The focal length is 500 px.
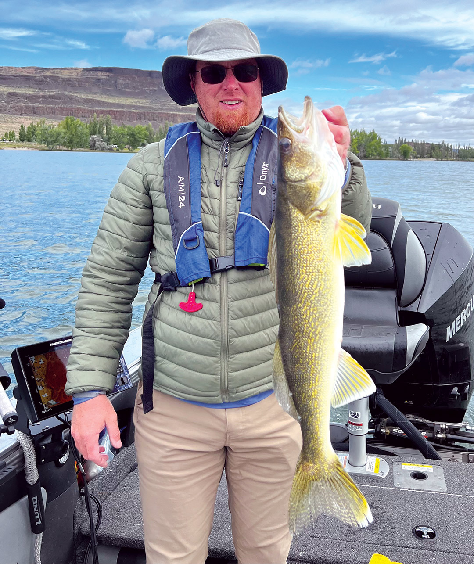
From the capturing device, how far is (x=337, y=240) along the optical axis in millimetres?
1547

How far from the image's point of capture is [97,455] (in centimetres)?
191

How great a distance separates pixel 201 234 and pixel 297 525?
1.09 metres

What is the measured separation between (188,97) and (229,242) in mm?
872

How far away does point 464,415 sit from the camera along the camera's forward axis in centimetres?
386

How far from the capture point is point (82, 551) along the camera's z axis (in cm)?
272

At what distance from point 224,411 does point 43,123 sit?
83.8m

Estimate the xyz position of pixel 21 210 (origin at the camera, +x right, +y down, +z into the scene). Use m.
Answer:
(-7.91, -2.63, 18.38)

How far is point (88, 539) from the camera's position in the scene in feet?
8.96

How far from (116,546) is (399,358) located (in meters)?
1.98

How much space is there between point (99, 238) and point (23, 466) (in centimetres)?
115

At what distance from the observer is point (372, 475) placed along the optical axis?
311 cm

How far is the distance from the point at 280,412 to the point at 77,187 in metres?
27.5

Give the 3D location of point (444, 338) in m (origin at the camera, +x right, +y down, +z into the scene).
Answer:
(1.56, 0.42, 3.77)

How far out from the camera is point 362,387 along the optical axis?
1714 mm

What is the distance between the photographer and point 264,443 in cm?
196

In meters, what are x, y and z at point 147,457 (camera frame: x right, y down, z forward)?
(-0.36, 0.70, 2.01)

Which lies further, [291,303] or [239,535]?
[239,535]

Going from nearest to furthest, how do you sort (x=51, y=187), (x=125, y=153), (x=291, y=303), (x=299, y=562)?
(x=291, y=303) < (x=299, y=562) < (x=51, y=187) < (x=125, y=153)

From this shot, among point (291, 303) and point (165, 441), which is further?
point (165, 441)

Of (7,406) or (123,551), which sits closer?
(7,406)

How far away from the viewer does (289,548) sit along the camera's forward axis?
7.93 ft

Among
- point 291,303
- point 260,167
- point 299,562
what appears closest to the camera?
point 291,303
